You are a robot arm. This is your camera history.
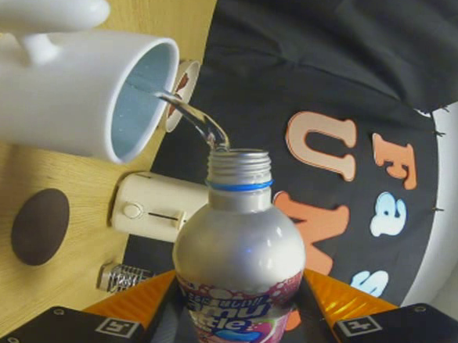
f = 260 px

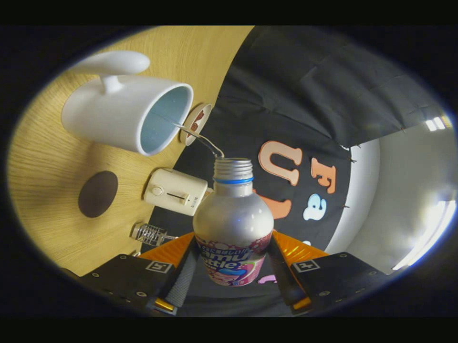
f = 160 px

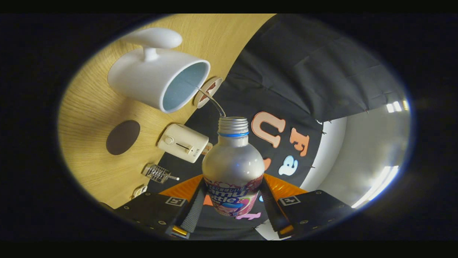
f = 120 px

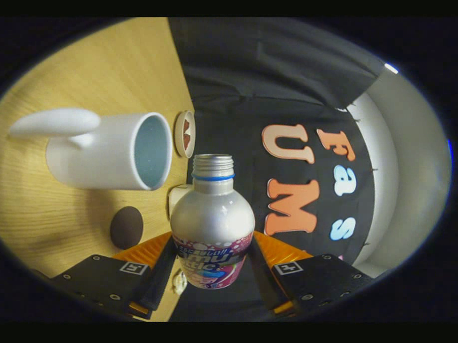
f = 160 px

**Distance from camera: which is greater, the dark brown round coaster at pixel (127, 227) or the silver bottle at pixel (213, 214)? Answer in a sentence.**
Checking the dark brown round coaster at pixel (127, 227) against the silver bottle at pixel (213, 214), the farther from the camera turns out to be the dark brown round coaster.

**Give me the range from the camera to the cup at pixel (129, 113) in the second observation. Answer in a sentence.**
The estimated depth of the cup at pixel (129, 113) in the second observation from the camera is 0.071 m.

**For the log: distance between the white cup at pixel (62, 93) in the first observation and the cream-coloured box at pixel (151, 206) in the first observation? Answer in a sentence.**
The real-world distance between the white cup at pixel (62, 93) in the first observation and the cream-coloured box at pixel (151, 206) in the first observation is approximately 0.392 m.

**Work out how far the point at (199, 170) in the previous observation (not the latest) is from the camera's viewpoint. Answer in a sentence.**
From where the picture was taken, the point at (199, 170) in the previous observation (not the latest) is about 0.722 m away.

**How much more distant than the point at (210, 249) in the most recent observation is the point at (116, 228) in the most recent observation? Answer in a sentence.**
Depth-wise, the point at (116, 228) in the most recent observation exceeds the point at (210, 249) in the most recent observation by 0.104 m.

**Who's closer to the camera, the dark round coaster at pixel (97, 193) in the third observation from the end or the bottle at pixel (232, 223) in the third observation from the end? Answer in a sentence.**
From the camera's viewpoint, the closer of the dark round coaster at pixel (97, 193) in the third observation from the end and the bottle at pixel (232, 223) in the third observation from the end is the bottle.

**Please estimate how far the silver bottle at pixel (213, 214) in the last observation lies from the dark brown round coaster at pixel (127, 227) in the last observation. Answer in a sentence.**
The 3D distance between the silver bottle at pixel (213, 214) in the last observation and the dark brown round coaster at pixel (127, 227) in the last observation comes to 0.232 m.

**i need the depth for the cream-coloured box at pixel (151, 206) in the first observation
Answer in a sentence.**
The cream-coloured box at pixel (151, 206) in the first observation lies at roughly 0.444 m from the camera.

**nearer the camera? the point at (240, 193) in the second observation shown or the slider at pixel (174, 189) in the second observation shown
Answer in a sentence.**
In the comparison between the point at (240, 193) in the second observation shown and the slider at pixel (174, 189) in the second observation shown, the closer to the camera is the point at (240, 193) in the second observation shown.

